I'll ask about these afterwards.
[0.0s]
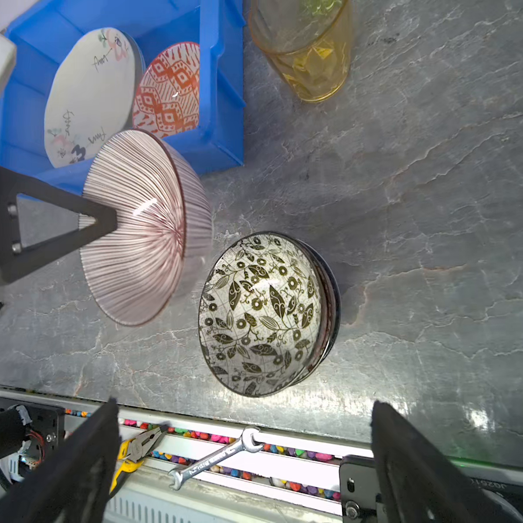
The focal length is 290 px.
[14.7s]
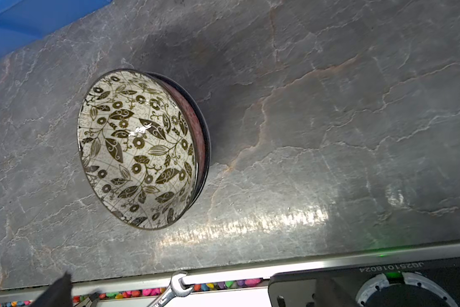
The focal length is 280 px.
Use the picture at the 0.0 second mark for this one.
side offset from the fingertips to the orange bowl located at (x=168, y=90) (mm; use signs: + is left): 85
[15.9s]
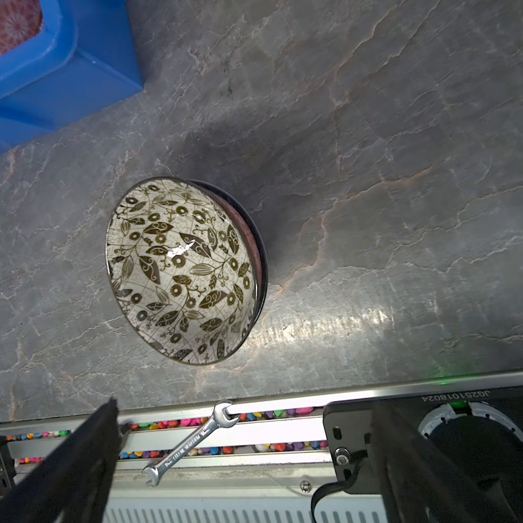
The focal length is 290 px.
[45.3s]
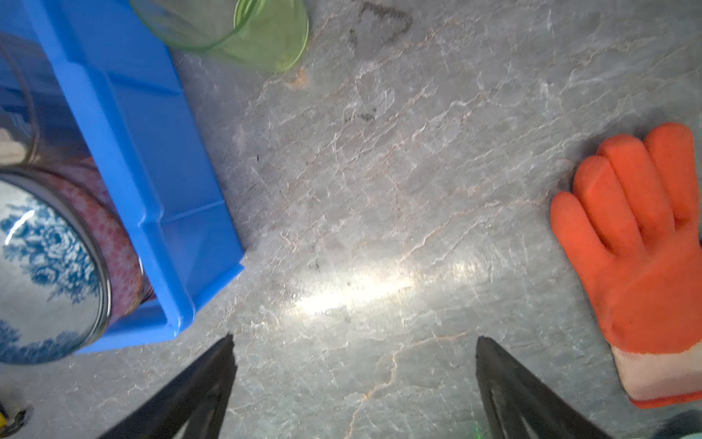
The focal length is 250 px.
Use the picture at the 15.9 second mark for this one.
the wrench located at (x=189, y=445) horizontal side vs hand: left
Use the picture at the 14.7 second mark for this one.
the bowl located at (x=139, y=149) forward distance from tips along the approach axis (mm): 171
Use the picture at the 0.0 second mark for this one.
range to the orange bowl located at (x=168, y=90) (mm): 346
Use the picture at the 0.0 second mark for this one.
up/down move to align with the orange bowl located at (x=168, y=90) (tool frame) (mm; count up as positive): 90
